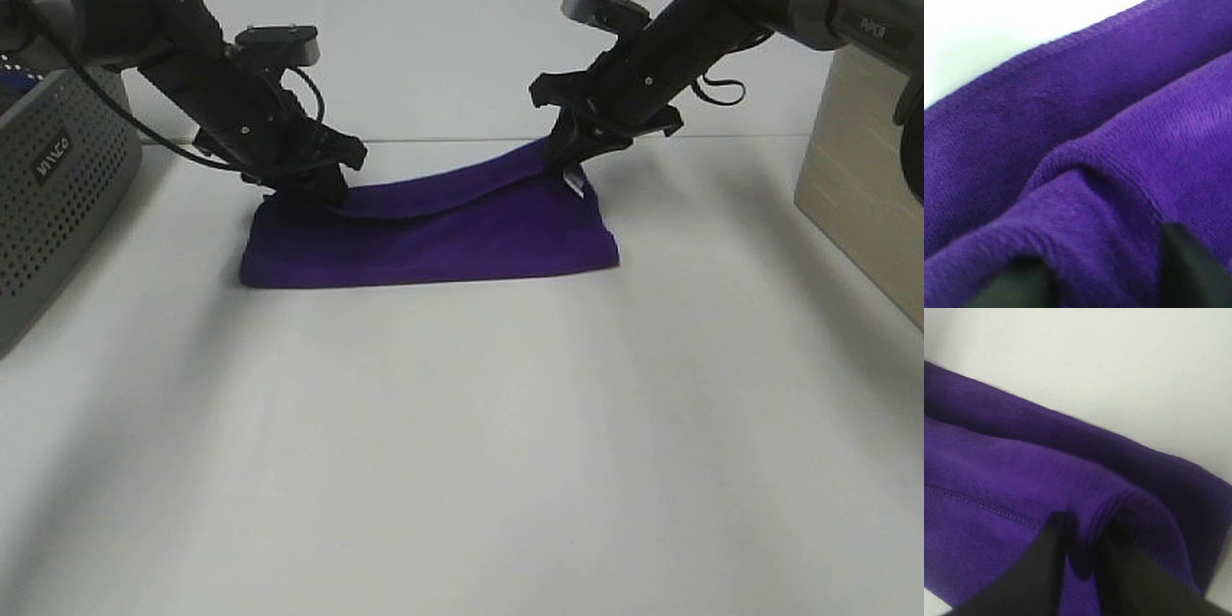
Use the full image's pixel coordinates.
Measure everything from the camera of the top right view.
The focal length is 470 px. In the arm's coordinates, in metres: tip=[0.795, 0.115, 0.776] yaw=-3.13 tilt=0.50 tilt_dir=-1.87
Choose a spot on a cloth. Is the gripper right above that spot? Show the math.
Cloth: pixel (1206, 118)
Going straight down, the gripper lands at: (1109, 258)
Gap right in the picture ≈ 0.031 m
Gap up in the picture ≈ 0.039 m
Picture right, in the arm's axes = (cos(yaw), sin(yaw)) = (cos(-3.13), sin(-3.13)) = (-1.000, -0.012)
Picture up, in the arm's axes = (-sin(yaw), cos(yaw)) = (0.012, -1.000)
Move = gap right * picture right + gap up * picture up = 0.031 * (-1.000, -0.012) + 0.039 * (0.012, -1.000) = (-0.031, -0.039) m
Target = tip + move = (0.795, 0.115) + (-0.031, -0.039) = (0.764, 0.076) m
Length of the move = sqrt((-0.031)^2 + (-0.039)^2) = 0.050 m
Lined up (within 0.02 m)? 0.050 >= 0.02, so no
